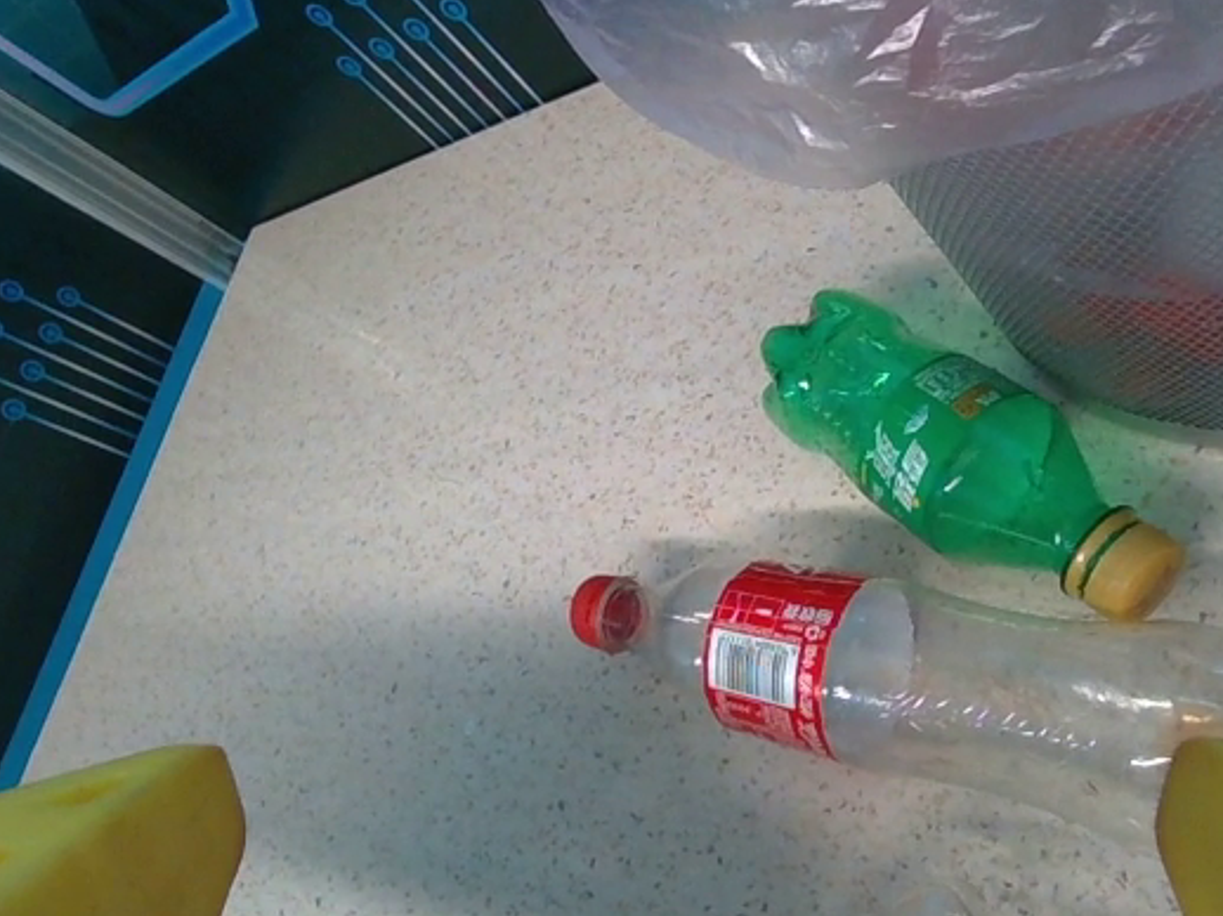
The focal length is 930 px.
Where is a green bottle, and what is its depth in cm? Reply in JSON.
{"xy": [938, 449], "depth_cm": 29.0}
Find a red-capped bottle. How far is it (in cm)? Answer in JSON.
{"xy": [917, 688], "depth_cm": 27.0}
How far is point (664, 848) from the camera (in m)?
0.353
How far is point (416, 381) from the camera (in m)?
0.587
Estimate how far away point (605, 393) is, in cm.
48.1
